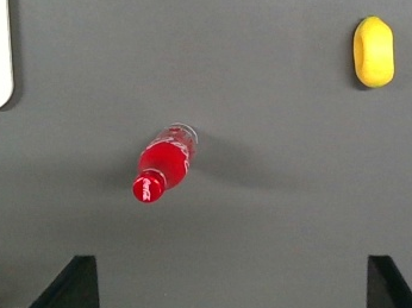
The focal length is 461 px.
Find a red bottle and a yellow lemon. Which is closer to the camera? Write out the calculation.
Red bottle: pixel (163, 163), depth: about 45.8 cm
Yellow lemon: pixel (371, 50), depth: about 53.8 cm
Compare the depths: 45.8 < 53.8
Closer to the camera: red bottle
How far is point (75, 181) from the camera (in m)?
0.61
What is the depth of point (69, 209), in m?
0.62
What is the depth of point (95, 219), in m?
0.62
